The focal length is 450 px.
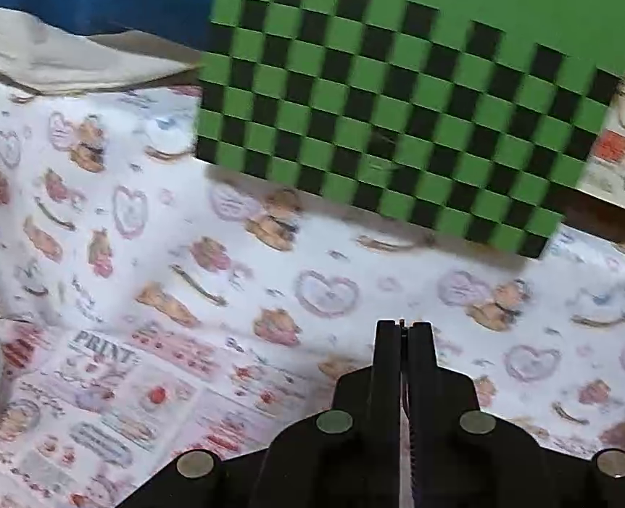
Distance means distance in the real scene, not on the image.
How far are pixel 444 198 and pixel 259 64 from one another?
9.8 centimetres

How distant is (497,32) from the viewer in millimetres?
142

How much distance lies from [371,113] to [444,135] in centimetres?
3.1

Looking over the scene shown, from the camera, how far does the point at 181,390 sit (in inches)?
10.37

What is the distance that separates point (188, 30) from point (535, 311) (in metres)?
0.273

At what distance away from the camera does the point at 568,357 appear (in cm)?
23.8

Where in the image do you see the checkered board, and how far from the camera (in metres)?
(399, 83), 0.164 metres

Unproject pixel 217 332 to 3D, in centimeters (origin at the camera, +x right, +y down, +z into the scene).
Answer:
(-6.4, 5.2, 28.9)

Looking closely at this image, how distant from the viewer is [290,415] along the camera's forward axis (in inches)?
10.46

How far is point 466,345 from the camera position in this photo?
0.251 meters

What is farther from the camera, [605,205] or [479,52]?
[605,205]

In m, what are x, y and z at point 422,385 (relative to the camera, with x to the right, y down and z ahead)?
(0.024, 0.030, 0.094)

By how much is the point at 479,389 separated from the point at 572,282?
97 mm

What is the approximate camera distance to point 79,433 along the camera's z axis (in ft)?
0.723

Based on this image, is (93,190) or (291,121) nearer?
(291,121)

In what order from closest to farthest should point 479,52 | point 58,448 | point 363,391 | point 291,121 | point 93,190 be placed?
point 363,391
point 479,52
point 291,121
point 58,448
point 93,190

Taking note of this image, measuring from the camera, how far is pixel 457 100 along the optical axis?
0.527ft

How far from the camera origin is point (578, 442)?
10.55 inches
